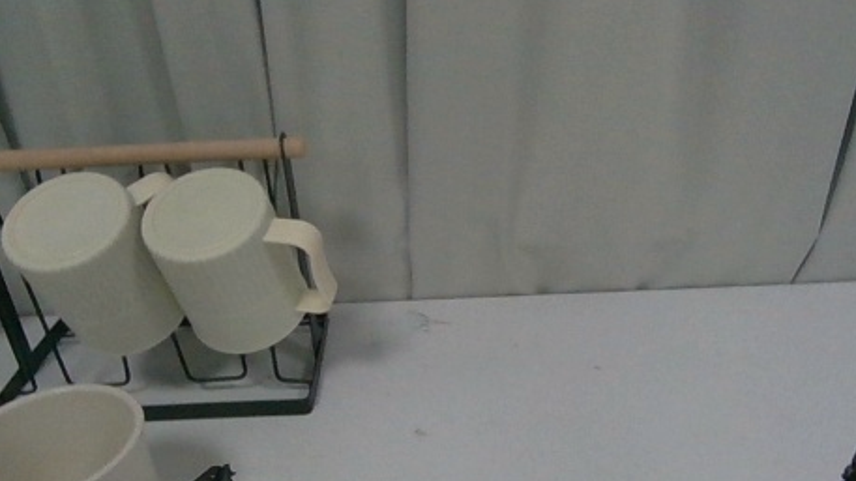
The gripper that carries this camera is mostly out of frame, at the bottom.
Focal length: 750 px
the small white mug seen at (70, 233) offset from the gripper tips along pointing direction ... 31.5cm
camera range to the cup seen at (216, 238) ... 42.8cm
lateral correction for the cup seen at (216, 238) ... Left
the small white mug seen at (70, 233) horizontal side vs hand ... Left
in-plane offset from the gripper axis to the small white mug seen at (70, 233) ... Left by 22.8cm, down by 11.0cm
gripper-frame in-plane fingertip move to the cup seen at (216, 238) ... Left by 14.2cm, down by 11.2cm
